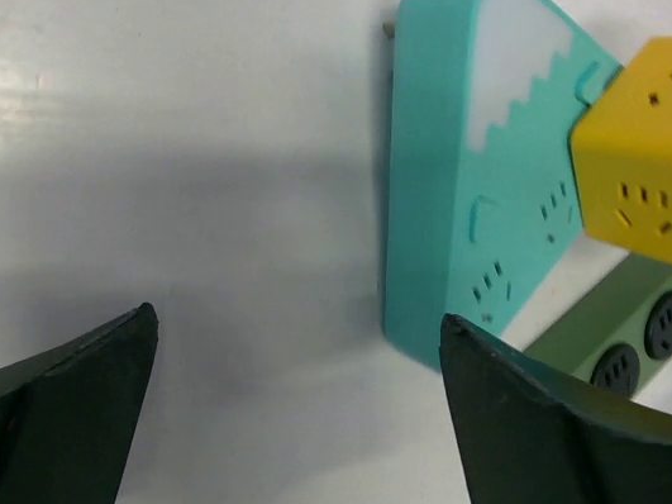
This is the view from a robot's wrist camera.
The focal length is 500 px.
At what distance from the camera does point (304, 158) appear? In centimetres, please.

17.2

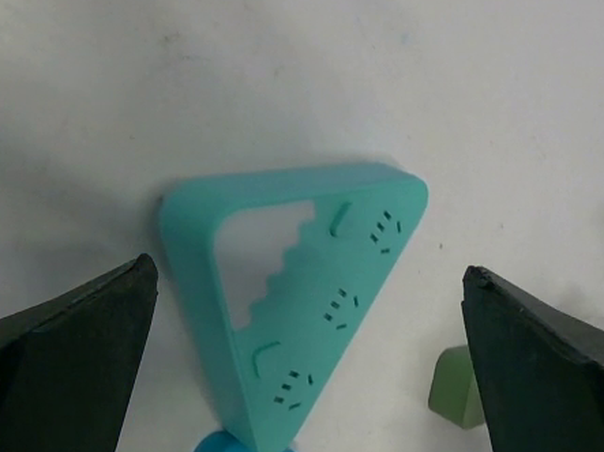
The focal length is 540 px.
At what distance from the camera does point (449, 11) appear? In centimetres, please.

28.8

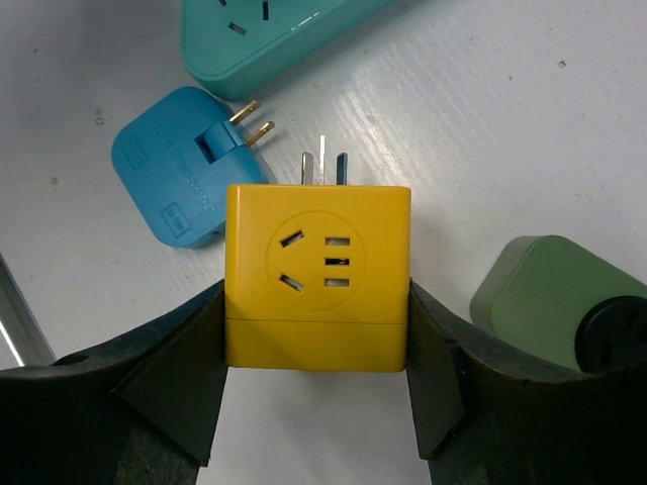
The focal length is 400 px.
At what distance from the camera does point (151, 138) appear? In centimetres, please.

18.0

